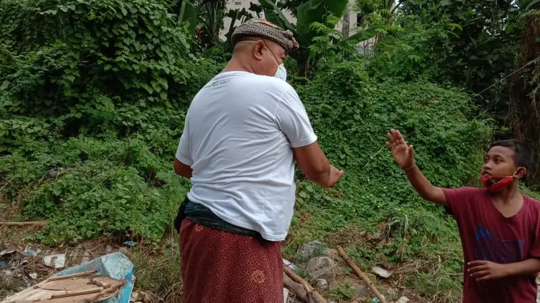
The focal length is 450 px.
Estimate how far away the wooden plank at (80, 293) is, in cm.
266.4
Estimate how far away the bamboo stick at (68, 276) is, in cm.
294.8
